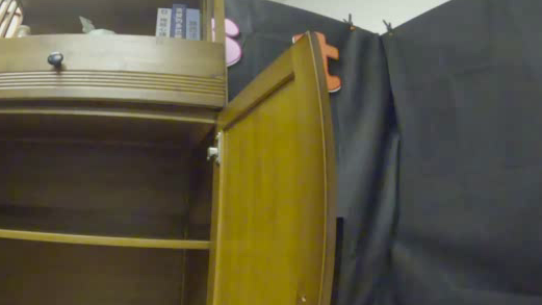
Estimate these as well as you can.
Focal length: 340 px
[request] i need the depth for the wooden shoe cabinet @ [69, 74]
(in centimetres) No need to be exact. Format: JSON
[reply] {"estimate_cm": 46}
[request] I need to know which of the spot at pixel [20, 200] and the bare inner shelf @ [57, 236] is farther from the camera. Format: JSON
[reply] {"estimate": "spot at pixel [20, 200]"}
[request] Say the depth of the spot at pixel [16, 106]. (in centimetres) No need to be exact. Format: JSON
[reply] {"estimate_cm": 42}
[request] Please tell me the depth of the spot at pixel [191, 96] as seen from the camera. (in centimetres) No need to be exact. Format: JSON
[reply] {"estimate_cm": 54}
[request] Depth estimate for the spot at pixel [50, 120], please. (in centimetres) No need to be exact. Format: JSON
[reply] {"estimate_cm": 49}
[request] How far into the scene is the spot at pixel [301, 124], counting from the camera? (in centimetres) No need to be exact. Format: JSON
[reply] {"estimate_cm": 32}
